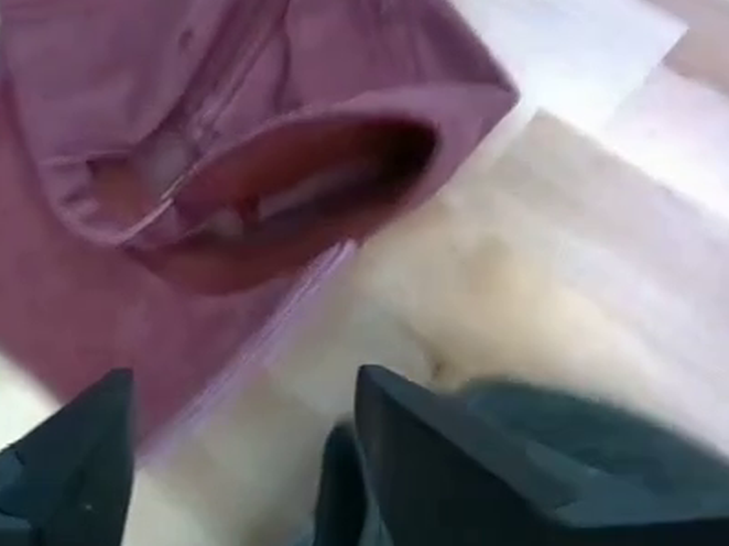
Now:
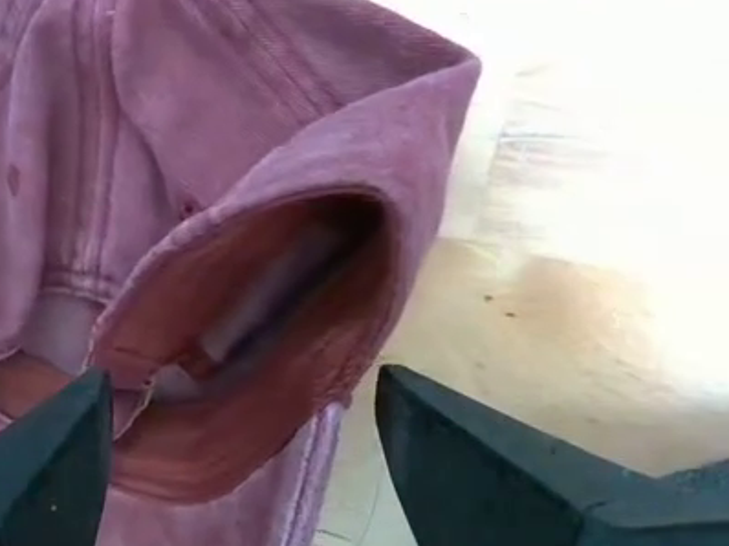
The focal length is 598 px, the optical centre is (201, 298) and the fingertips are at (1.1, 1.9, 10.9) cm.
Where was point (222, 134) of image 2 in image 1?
[340, 70]
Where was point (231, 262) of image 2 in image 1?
[309, 154]
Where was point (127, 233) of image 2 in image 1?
[243, 109]
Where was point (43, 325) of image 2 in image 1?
[153, 147]
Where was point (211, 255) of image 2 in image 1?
[305, 140]
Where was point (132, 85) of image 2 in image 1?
[300, 12]
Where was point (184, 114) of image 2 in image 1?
[323, 48]
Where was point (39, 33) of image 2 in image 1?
out of view
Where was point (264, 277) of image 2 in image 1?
[323, 174]
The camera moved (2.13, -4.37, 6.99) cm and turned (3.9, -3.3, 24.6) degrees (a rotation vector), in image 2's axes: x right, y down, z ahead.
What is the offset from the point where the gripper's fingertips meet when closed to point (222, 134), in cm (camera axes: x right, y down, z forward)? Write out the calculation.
In image 1: (340, 70)
Lens distortion: small
Without the rotation = (340, 70) rotated by (-3.9, 3.3, -24.6) degrees = (274, 69)
Parallax in y = 69 − 134 = -65 px
Pixels from centre = 69 − 298 = -229 px
Depth = (focal length × move down − pixels from centre × move ahead) ÷ parallax = (598 × (-4.37) − (-229) × 6.99) ÷ (-65) = (-2613.26 − (-1600.71)) ÷ (-65) = -1012.55 ÷ (-65) = 15.6 cm
Right of the camera = (x − centre x) × depth ÷ focal length = (222 − 201) × 15.6 ÷ 598 = 0.5 cm
Down from the camera = (y − centre y) × depth ÷ focal length = (134 − 298) × 15.6 ÷ 598 = -4.3 cm
Offset = (right, down, depth) − fingertips = (0.5, -4.3, 15.6) − (1.1, 1.9, 10.9) = (-0.6, -6.2, 4.7) cm
Between the fingers? no
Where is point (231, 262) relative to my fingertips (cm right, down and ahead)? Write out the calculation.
In image 1: (309, 154)
Lens distortion: small
Without the rotation = (309, 154) rotated by (-3.9, 3.3, -24.6) degrees = (281, 155)
Parallax in y = 155 − 262 = -107 px
Pixels from centre = 155 − 298 = -143 px
Depth = (focal length × move down − pixels from centre × move ahead) ÷ parallax = (598 × (-4.37) − (-143) × 6.99) ÷ (-107) = (-2613.26 − (-999.57)) ÷ (-107) = -1613.69 ÷ (-107) = 15.1 cm
Right of the camera = (x − centre x) × depth ÷ focal length = (231 − 201) × 15.1 ÷ 598 = 0.8 cm
Down from the camera = (y − centre y) × depth ÷ focal length = (262 − 298) × 15.1 ÷ 598 = -0.9 cm
Offset = (right, down, depth) − fingertips = (0.8, -0.9, 15.1) − (1.1, 1.9, 10.9) = (-0.3, -2.8, 4.2) cm
Between the fingers? no
